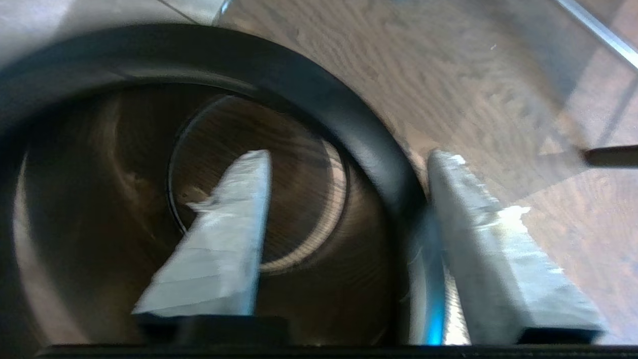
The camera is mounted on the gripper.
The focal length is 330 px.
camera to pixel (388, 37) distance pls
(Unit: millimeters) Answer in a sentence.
Pixel (388, 37) has a depth from the camera of 535 millimeters.
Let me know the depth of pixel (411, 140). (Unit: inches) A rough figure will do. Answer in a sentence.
The z-distance from the camera to pixel (411, 140) is 21 inches.
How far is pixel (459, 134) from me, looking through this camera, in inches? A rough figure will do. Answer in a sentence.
Relative to the camera, pixel (459, 134) sits at a depth of 22 inches.
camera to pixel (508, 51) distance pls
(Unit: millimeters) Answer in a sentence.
Pixel (508, 51) sits 568 millimeters from the camera.
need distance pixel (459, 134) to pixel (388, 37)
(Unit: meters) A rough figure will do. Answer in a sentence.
A string stretched from pixel (459, 134) to pixel (388, 37) would measure 0.20 meters.
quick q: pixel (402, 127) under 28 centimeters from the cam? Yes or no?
No
